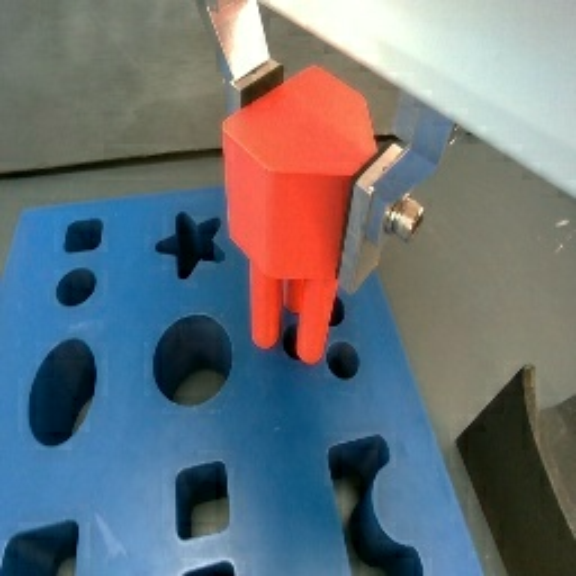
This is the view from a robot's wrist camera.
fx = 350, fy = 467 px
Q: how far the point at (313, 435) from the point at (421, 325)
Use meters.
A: Around 0.142 m.
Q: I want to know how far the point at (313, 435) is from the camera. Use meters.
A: Around 0.179 m.
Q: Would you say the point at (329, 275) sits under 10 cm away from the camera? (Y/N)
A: N.
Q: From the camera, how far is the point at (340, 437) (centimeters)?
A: Around 17.9 cm.
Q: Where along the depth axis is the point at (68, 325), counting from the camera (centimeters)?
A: Around 19.9 cm.
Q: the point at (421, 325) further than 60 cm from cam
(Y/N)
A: N.
